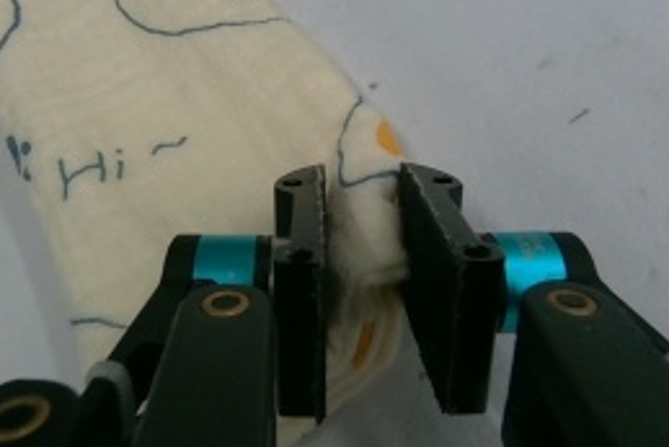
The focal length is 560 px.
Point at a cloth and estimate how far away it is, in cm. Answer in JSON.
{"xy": [161, 91], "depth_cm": 12.6}
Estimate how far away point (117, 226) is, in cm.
11.2
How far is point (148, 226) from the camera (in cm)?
11.0
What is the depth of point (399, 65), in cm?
13.0
